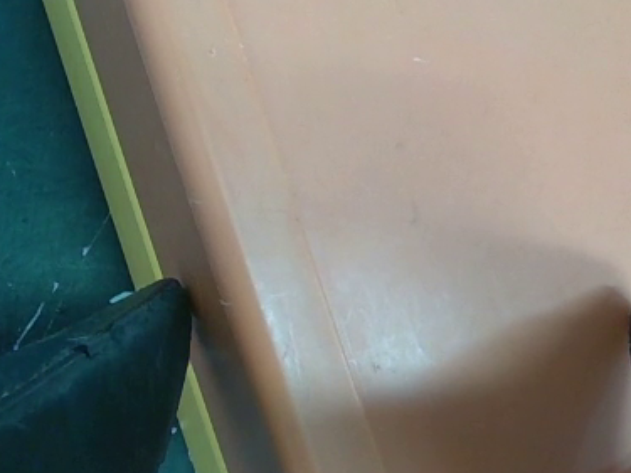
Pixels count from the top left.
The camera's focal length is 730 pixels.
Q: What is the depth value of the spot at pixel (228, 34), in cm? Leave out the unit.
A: 12.3
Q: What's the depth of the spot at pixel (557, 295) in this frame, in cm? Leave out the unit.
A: 13.7
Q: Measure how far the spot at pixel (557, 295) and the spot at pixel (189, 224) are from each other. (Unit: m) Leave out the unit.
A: 0.070
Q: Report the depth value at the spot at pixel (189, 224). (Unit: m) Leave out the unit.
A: 0.127
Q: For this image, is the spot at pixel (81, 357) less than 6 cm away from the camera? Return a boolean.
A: false
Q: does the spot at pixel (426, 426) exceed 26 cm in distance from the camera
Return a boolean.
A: false
